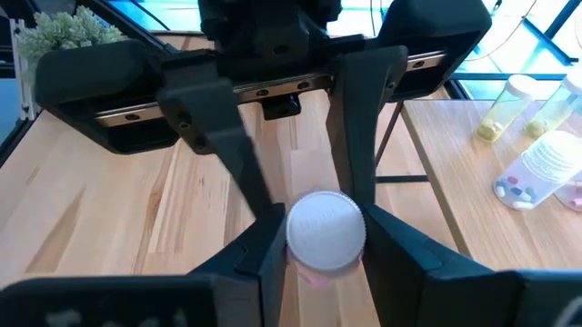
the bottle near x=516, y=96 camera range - 9.7 in
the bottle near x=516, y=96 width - 0.9 in
